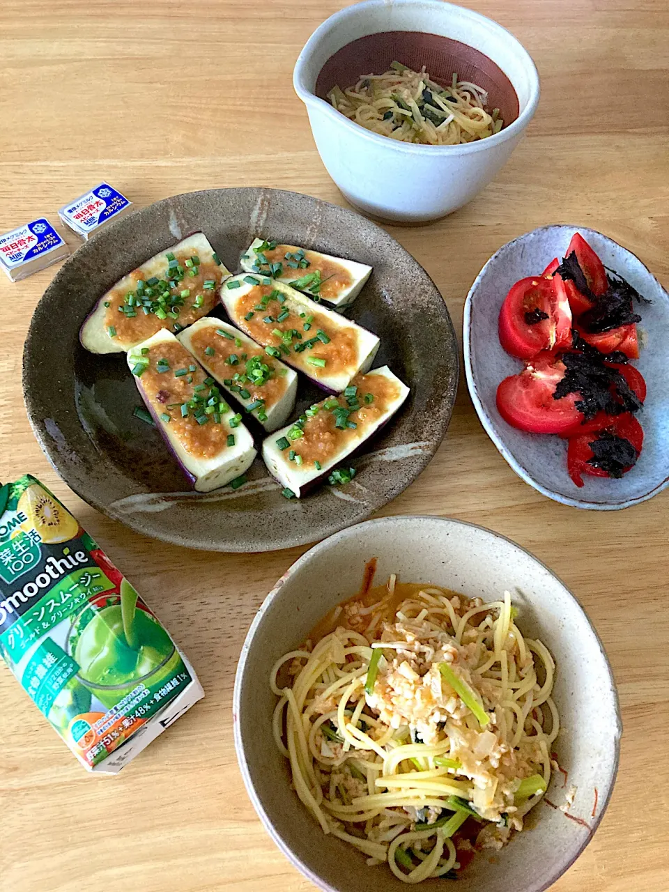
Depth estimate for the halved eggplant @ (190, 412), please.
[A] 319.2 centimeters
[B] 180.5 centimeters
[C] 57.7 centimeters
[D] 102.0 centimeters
C

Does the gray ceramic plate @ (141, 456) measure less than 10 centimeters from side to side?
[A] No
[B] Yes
A

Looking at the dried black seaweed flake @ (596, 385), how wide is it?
3.2 centimeters

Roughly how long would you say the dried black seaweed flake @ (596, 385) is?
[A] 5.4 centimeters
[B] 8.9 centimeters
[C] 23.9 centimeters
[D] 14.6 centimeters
A

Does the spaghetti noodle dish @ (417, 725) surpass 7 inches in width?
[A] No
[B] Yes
A

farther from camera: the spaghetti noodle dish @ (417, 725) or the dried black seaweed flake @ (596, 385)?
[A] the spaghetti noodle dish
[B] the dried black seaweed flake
B

